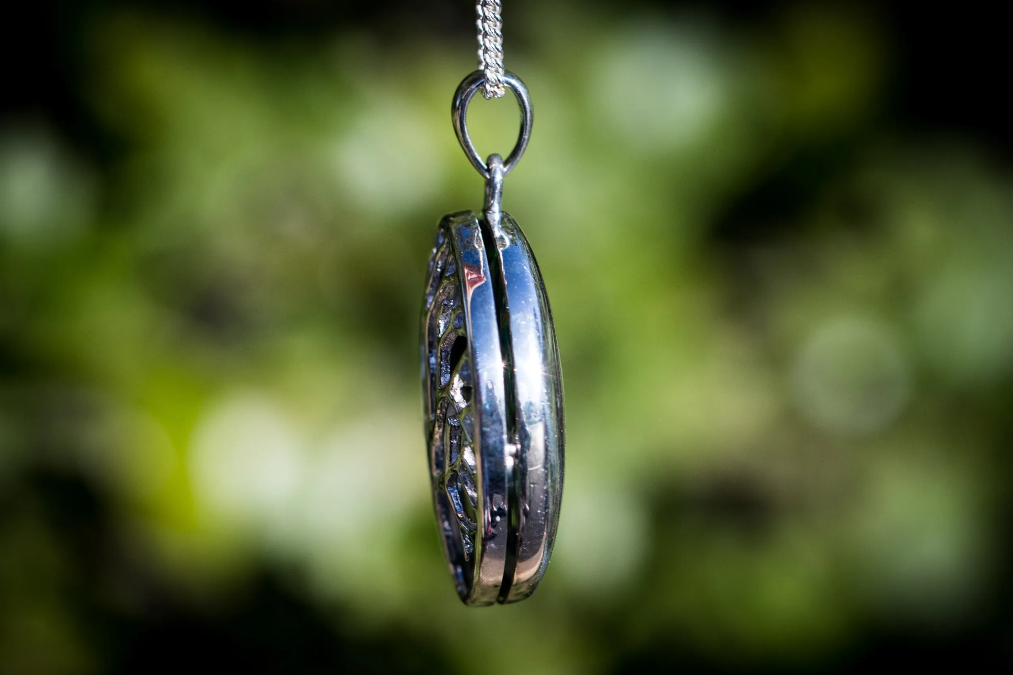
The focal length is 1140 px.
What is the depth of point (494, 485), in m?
0.08
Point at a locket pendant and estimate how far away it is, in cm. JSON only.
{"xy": [490, 386], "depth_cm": 7.6}
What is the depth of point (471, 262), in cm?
7.9
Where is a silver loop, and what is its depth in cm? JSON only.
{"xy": [463, 118], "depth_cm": 8.3}
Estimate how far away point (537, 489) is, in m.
0.08
